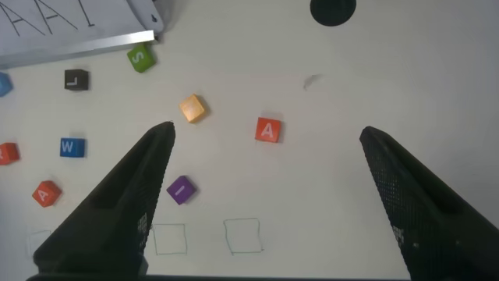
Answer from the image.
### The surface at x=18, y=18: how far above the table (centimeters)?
Its height is 6 centimetres.

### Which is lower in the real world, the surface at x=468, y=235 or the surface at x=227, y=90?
The surface at x=227, y=90 is lower.

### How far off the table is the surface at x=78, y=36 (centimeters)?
It's 3 centimetres up.

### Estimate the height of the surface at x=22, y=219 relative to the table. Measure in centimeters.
It's 0 centimetres up.

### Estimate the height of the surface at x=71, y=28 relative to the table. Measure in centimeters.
It's 4 centimetres up.

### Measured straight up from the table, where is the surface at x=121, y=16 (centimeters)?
Its height is 4 centimetres.

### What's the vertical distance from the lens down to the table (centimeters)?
It's 35 centimetres up.

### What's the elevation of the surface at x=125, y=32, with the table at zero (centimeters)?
Its height is 2 centimetres.

